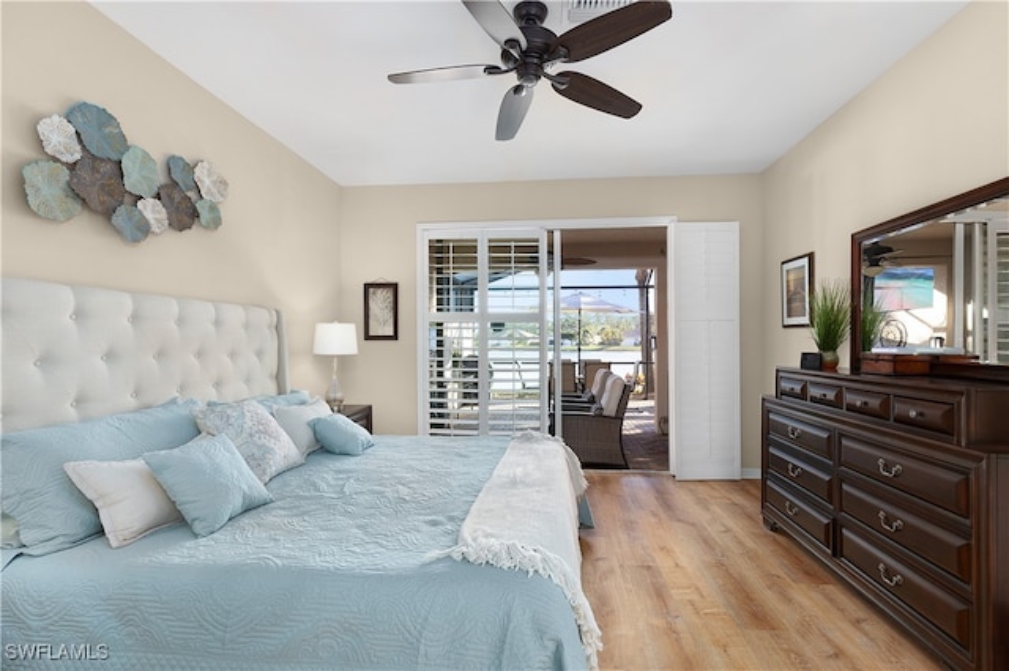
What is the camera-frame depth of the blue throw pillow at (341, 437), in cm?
286.3
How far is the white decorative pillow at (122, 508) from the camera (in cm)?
166.7
